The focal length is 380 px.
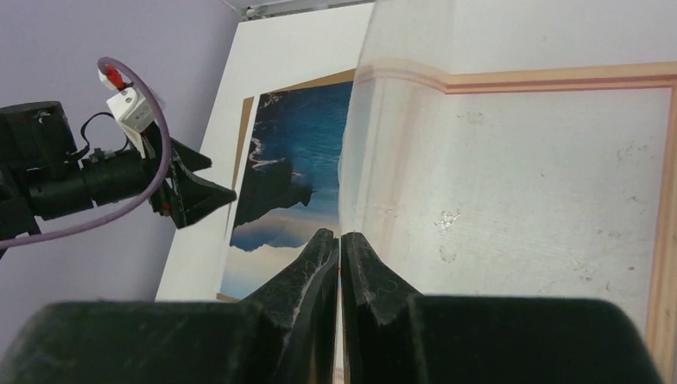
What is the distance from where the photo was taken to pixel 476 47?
0.53m

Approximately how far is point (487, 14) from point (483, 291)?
38.8 cm

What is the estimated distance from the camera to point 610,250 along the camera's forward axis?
392mm

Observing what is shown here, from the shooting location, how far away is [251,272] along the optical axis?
67.2 centimetres

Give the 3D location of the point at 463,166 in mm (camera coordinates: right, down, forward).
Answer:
(169, -35, 504)

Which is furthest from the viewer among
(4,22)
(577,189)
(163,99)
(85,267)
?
(163,99)

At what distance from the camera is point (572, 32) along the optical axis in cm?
46.1

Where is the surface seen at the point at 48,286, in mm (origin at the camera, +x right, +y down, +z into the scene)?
(-528, 172, 687)

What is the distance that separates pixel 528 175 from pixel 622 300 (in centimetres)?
16.4

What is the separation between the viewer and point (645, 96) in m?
0.40

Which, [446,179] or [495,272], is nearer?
[495,272]

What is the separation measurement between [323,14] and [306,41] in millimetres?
62

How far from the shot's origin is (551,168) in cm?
44.1

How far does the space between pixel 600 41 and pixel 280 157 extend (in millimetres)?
509

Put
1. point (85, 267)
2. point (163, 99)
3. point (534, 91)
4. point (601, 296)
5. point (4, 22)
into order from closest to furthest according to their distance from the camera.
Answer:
point (601, 296), point (534, 91), point (4, 22), point (85, 267), point (163, 99)

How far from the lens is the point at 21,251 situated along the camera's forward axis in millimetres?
645

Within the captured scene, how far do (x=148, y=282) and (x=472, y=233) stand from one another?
2.352ft

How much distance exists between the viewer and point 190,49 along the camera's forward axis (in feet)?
2.73

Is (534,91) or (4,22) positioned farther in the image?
(4,22)

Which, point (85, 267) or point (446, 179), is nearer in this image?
point (446, 179)

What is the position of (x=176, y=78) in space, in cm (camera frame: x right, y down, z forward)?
(-35.4, -24.8, 82.0)

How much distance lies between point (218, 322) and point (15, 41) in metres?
0.79

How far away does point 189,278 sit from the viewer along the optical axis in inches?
30.23
